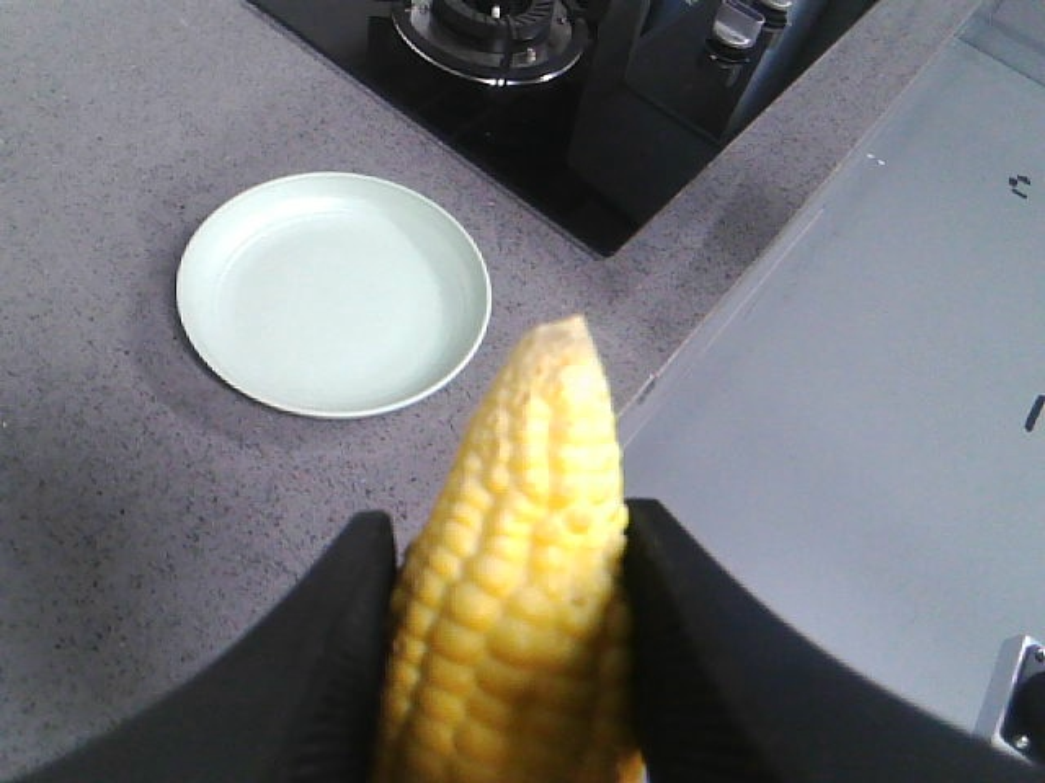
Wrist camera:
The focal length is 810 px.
The corn cob appears at a camera distance of 9.9cm.
The real width of the white plate is roughly 19.6cm.
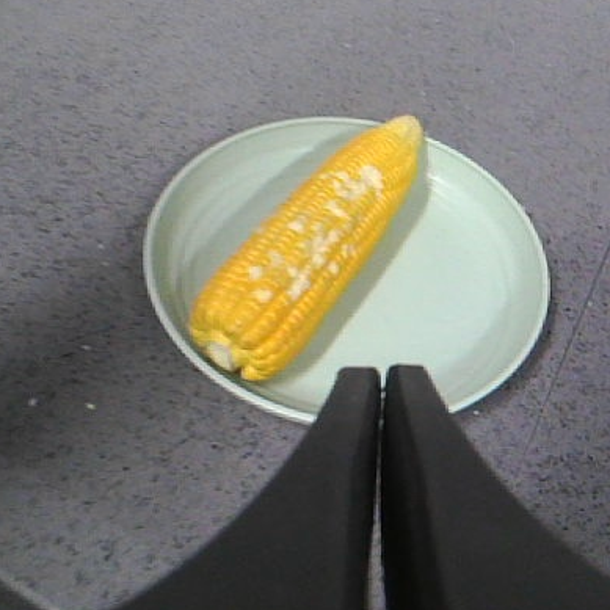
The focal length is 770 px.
The corn cob appears at a camera distance of 32.6cm.
The real width of the corn cob is roughly 4.7cm.
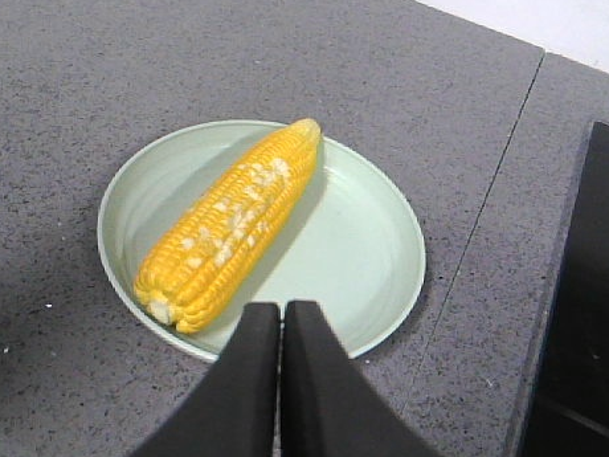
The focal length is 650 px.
The corn cob appears at a camera distance of 34.2cm.
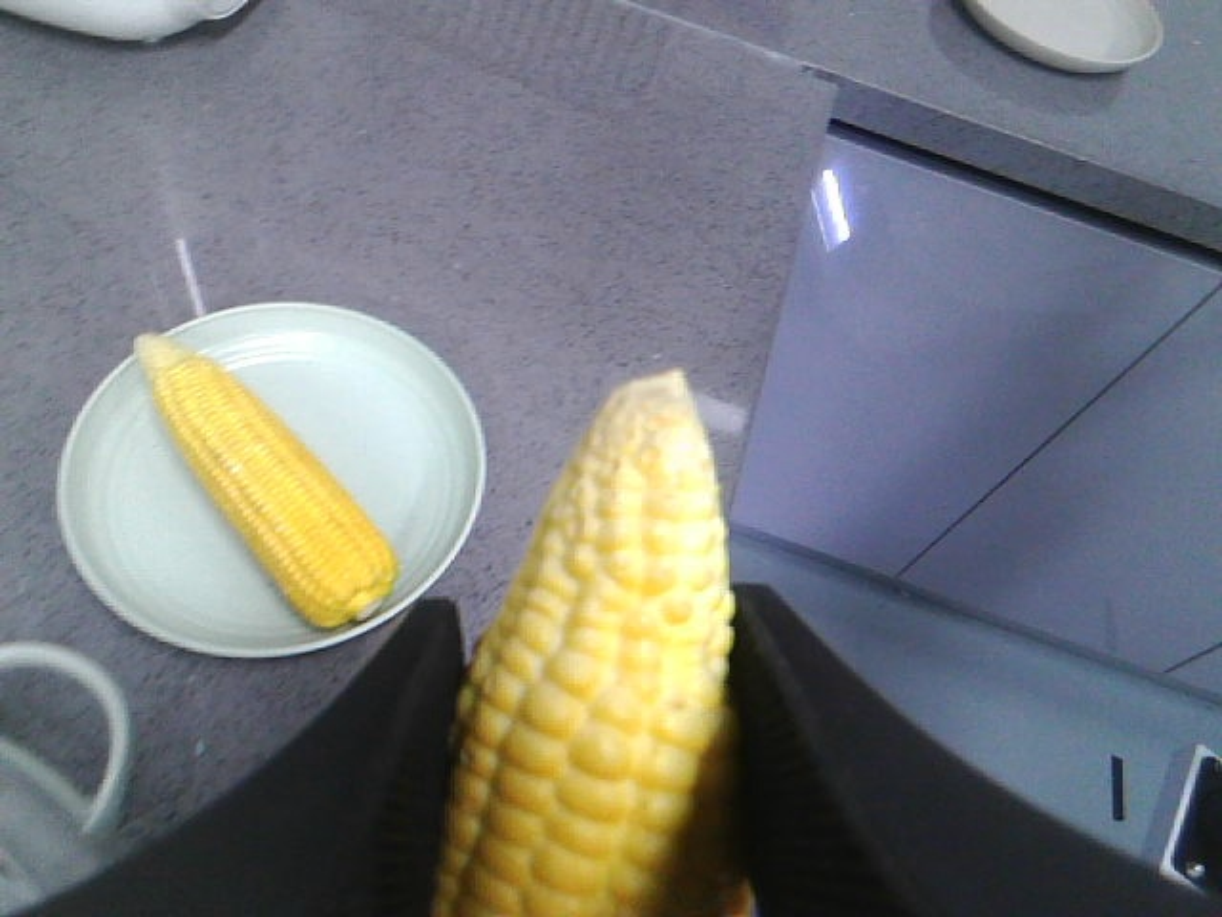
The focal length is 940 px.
The corn cob seen at 316,543 appears at a camera distance of 41.7cm.
